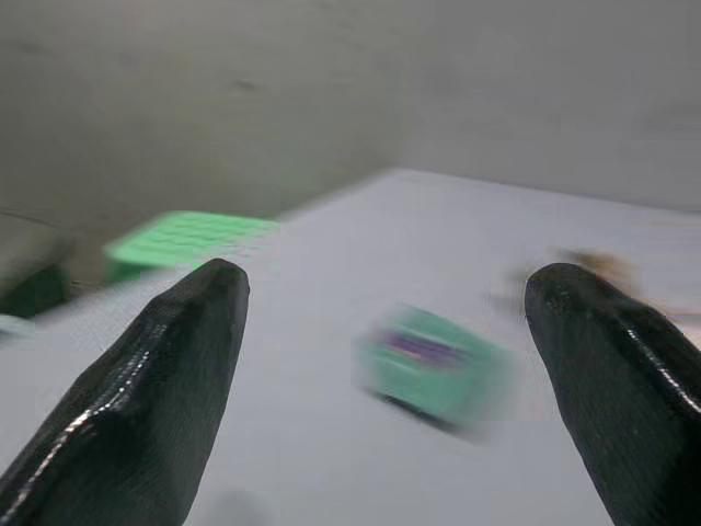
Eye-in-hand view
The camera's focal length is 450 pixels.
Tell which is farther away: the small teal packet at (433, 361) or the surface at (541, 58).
surface at (541, 58)

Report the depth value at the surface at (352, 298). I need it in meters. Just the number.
0.314

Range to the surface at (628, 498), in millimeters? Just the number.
67

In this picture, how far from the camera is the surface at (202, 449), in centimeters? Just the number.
7.5

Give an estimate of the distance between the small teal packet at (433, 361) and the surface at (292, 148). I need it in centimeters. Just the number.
77.2

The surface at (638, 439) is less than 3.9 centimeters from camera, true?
no

